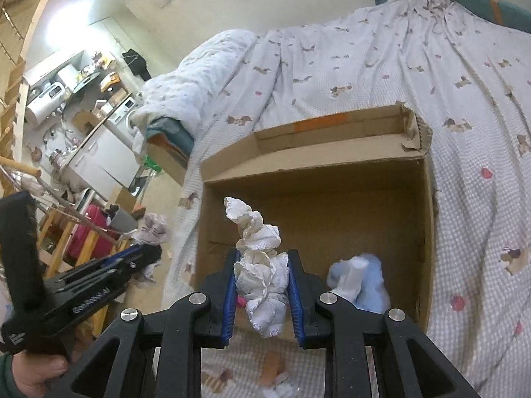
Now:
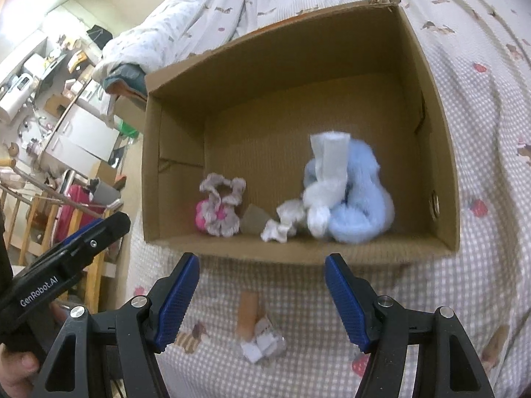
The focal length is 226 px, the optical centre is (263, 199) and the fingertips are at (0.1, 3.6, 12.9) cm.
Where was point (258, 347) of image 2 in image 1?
[276, 392]
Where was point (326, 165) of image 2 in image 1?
[348, 281]
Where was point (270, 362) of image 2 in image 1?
out of view
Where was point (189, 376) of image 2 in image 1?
out of view
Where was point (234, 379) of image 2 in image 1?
out of view
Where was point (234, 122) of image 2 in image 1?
[273, 213]
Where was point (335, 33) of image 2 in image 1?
[370, 170]
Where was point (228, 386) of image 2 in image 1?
out of view
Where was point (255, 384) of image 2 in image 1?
out of view
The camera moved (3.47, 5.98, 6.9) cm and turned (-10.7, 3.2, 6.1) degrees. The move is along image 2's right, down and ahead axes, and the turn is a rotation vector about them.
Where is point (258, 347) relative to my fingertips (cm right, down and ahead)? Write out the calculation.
Same point in image 1: (276, 392)
Lens distortion: too large to triangulate
Depth by eye ≈ 19.6 cm
Right of the camera ≈ -0.5 cm
Down from the camera ≈ 15.2 cm
Offset = (right, down, depth) − fingertips = (-0.5, 15.2, 19.6) − (0.1, 3.6, 12.9) = (-0.6, 11.6, 6.7) cm
Between the fingers? no
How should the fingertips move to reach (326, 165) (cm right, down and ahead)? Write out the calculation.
Same point in image 1: (348, 281)
Lens distortion: too large to triangulate
Depth by eye ≈ 16.3 cm
Right of the camera ≈ 4.7 cm
Down from the camera ≈ -2.5 cm
Offset = (right, down, depth) − fingertips = (4.7, -2.5, 16.3) − (0.1, 3.6, 12.9) = (4.6, -6.1, 3.4) cm
Between the fingers? no
